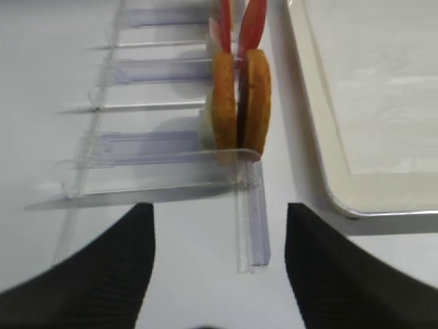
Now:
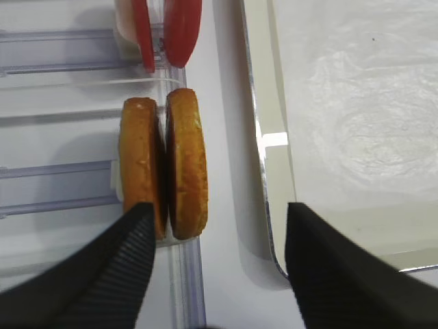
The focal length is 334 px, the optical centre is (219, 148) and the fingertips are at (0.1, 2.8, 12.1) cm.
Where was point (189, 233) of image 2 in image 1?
[257, 132]
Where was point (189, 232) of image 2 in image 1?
[257, 131]
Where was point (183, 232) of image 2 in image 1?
[252, 128]
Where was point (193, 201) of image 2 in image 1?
[261, 96]
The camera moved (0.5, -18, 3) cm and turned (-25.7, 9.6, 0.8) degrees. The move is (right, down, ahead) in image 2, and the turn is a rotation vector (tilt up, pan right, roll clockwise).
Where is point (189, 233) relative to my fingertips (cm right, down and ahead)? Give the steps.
Same point in image 1: (257, 132)
Lens distortion: small
Without the rotation = (257, 132) rotated by (25.7, -9.6, -0.8) degrees = (200, -33)
Parallax in y = -33 − 233 = -266 px
Pixels from centre = -33 − 148 = -181 px
Depth = (focal length × move down − pixels from centre × move ahead) / parallax = (334 × (-18) − (-181) × 3) / (-266) = (-6012 − (-543)) / (-266) = -5469 / (-266) = 20.6 cm
Right of the camera = (x − centre x) × depth / focal length = (189 − 219) × 20.6 / 334 = -1.9 cm
Down from the camera = (y − centre y) × depth / focal length = (233 − 148) × 20.6 / 334 = 5.2 cm
Offset = (right, down, depth) − fingertips = (-1.9, 5.2, 20.6) − (0.1, 2.8, 12.1) = (-2.0, 2.4, 8.5) cm
Would the fingertips close on that exact spot? no
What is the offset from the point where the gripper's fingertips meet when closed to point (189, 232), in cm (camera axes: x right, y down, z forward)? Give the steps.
Same point in image 1: (257, 131)
Lens distortion: small
Without the rotation = (257, 131) rotated by (25.7, -9.6, -0.8) degrees = (200, -34)
Parallax in y = -34 − 232 = -266 px
Pixels from centre = -34 − 148 = -182 px
Depth = (focal length × move down − pixels from centre × move ahead) / parallax = (334 × (-18) − (-182) × 3) / (-266) = (-6012 − (-546)) / (-266) = -5466 / (-266) = 20.5 cm
Right of the camera = (x − centre x) × depth / focal length = (189 − 219) × 20.5 / 334 = -1.8 cm
Down from the camera = (y − centre y) × depth / focal length = (232 − 148) × 20.5 / 334 = 5.2 cm
Offset = (right, down, depth) − fingertips = (-1.8, 5.2, 20.5) − (0.1, 2.8, 12.1) = (-1.9, 2.4, 8.4) cm
Would the fingertips close on that exact spot? no
